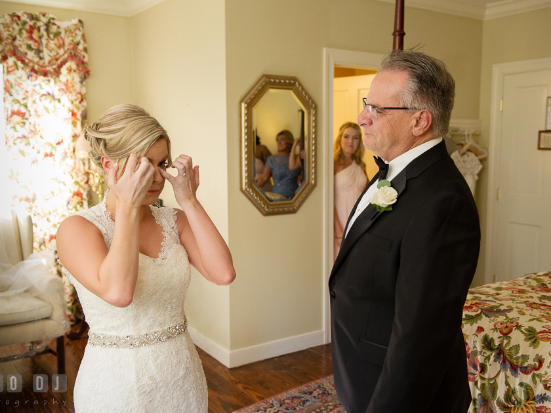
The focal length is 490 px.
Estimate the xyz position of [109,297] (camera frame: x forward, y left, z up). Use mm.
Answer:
(1289, 435, -238)

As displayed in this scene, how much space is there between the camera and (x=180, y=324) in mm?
1526

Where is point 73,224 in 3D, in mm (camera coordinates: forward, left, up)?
(1362, 561, -50)

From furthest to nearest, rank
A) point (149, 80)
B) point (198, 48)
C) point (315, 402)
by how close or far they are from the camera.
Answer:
point (149, 80) > point (198, 48) > point (315, 402)

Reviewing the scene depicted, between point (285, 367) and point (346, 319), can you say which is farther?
point (285, 367)

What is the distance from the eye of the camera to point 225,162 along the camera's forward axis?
336 cm

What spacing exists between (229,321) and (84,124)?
7.22 ft

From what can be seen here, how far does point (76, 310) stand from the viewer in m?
4.39

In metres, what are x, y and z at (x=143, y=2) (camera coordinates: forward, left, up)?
(4.26, 1.15, 1.77)

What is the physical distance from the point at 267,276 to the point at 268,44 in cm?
165

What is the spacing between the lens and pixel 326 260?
150 inches

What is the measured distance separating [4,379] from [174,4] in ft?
9.78

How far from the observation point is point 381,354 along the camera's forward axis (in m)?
1.36

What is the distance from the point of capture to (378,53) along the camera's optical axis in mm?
3934

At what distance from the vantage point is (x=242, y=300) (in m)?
3.48

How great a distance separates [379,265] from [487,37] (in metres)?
4.07

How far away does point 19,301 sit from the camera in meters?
3.18

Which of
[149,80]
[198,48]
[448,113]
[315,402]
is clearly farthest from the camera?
[149,80]

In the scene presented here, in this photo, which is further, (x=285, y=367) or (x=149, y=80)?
(x=149, y=80)

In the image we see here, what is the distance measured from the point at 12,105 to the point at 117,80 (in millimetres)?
948

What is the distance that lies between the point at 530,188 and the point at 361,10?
2186mm

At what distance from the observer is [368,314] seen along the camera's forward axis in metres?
1.37
